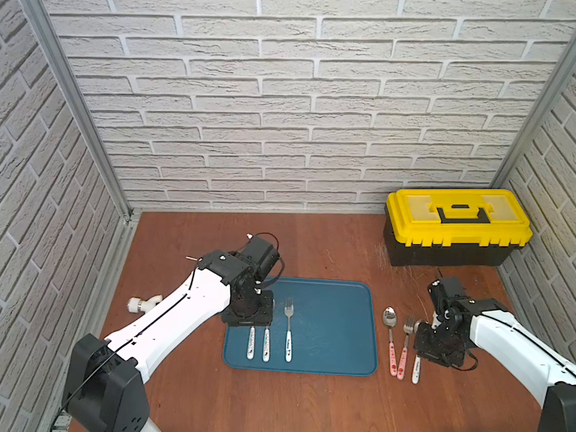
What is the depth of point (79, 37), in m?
0.85
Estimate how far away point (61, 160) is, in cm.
91.7
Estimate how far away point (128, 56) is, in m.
0.88
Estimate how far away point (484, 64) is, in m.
0.90
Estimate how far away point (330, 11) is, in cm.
80.5
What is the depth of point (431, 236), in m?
0.97
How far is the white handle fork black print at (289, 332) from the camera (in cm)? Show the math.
Physical span ≈ 15.9 cm
Opposite edges: (289, 303), (289, 362)
Apparent span = 362 - 303 = 59 px
Focal length ≈ 370 px
Depth = focal length · physical span / apparent span = 370 · 15.9 / 59 = 99.7 cm
